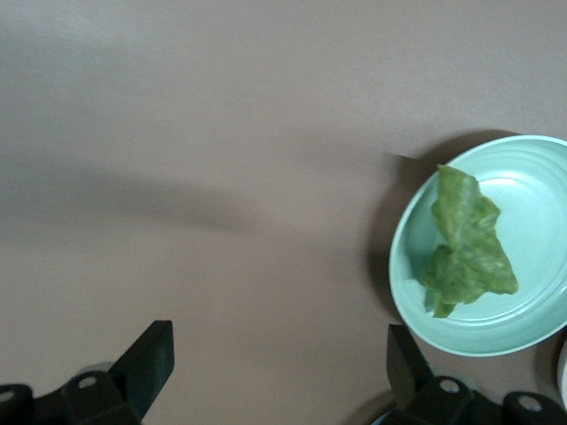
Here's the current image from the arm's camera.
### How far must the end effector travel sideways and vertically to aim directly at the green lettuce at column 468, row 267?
Right 12.9 cm, then up 0.8 cm

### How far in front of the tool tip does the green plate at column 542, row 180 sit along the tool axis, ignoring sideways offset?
14.3 cm

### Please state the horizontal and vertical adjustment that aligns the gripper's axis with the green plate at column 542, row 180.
Right 20.8 cm, then up 6.9 cm

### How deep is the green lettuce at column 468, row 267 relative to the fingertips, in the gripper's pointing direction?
9.7 cm

